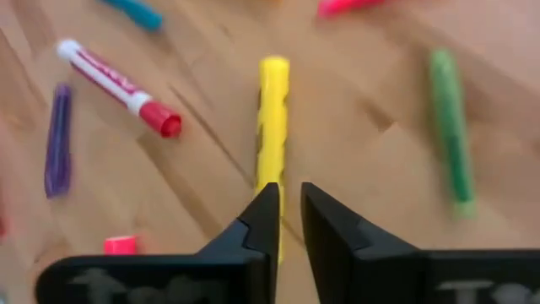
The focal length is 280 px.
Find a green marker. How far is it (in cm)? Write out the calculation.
Pixel: (447, 92)
Endpoints: (440, 50), (467, 215)
Apparent size = sqrt((467 - 440)^2 + (215 - 50)^2) = 167 px
Physical size ≈ 9.2 cm
Distance = focal length * physical size / apparent size = 280 * 9.2 / 167 = 15.4 cm
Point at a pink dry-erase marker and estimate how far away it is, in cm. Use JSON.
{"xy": [164, 121], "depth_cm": 17.7}
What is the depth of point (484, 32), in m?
0.152
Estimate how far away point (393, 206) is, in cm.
15.2
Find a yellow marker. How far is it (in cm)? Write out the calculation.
Pixel: (274, 64)
Endpoints: (258, 136), (286, 137)
Apparent size = sqrt((286 - 258)^2 + (137 - 136)^2) = 28 px
Physical size ≈ 1.6 cm
Distance = focal length * physical size / apparent size = 280 * 1.6 / 28 = 16.0 cm
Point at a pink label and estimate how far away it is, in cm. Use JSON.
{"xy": [93, 59], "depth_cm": 20.0}
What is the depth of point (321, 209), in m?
0.082
